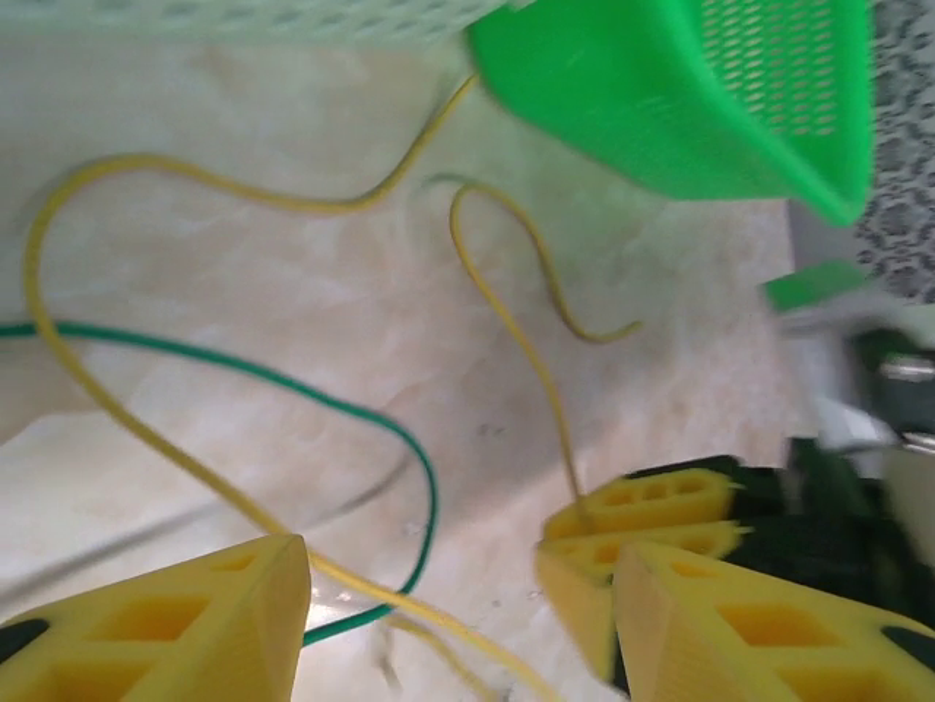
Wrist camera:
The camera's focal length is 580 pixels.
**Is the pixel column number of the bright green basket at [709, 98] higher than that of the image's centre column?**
yes

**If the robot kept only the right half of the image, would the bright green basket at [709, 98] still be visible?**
yes

